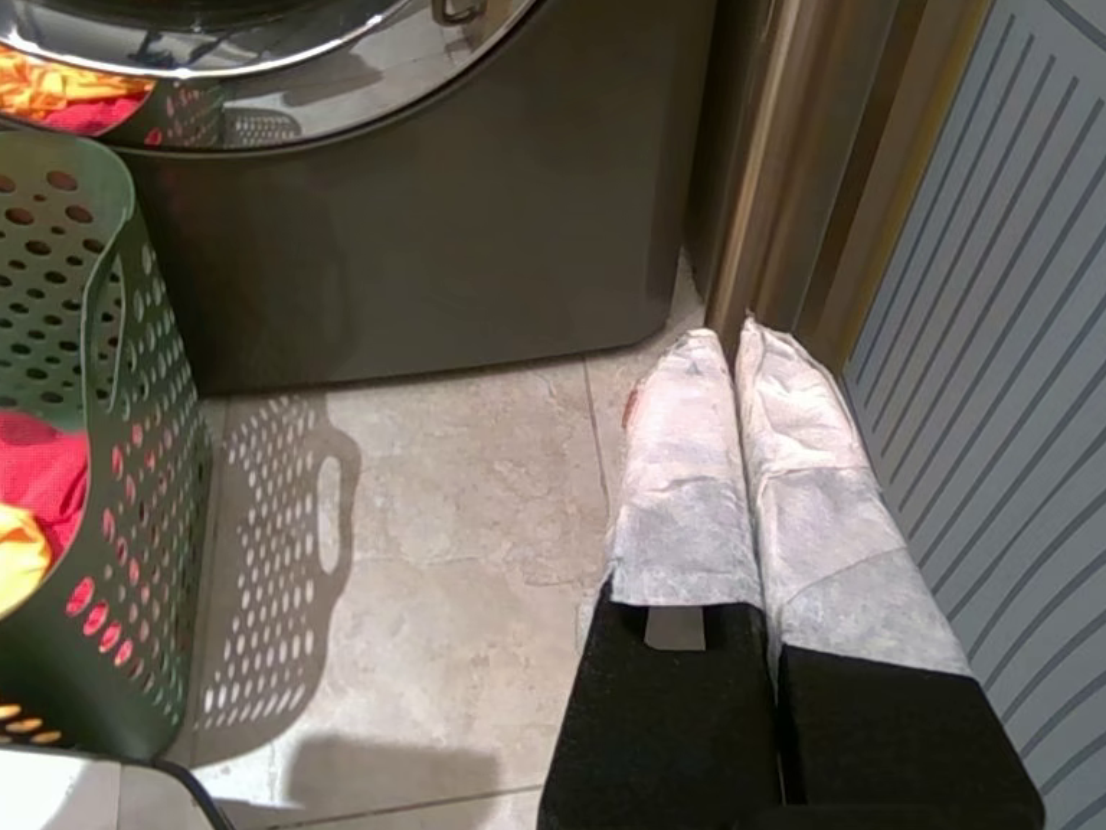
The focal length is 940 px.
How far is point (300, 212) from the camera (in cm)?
70.2
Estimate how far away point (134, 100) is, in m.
0.599
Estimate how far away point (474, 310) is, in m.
0.826
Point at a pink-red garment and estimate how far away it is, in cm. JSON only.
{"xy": [91, 115], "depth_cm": 60.4}
